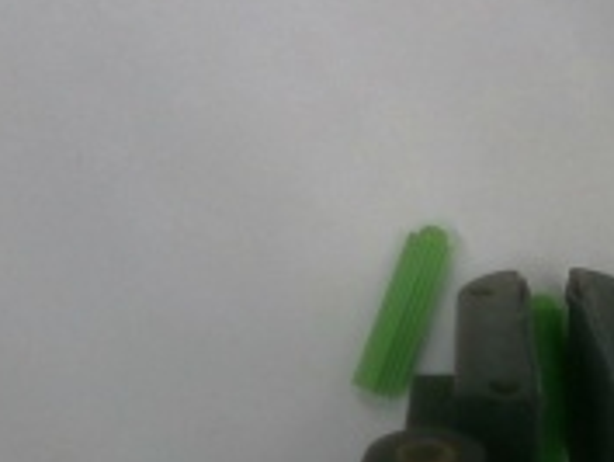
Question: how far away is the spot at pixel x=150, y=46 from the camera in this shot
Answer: The spot at pixel x=150, y=46 sits about 5.0 in away.

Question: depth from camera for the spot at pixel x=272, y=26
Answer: About 4.9 in from the camera.

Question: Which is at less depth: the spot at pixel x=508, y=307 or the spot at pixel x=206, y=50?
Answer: The spot at pixel x=508, y=307, it seems.

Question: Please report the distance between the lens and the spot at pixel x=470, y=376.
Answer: The spot at pixel x=470, y=376 sits about 2.8 in away.

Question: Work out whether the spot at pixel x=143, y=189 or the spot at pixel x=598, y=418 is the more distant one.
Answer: The spot at pixel x=143, y=189 is farther.

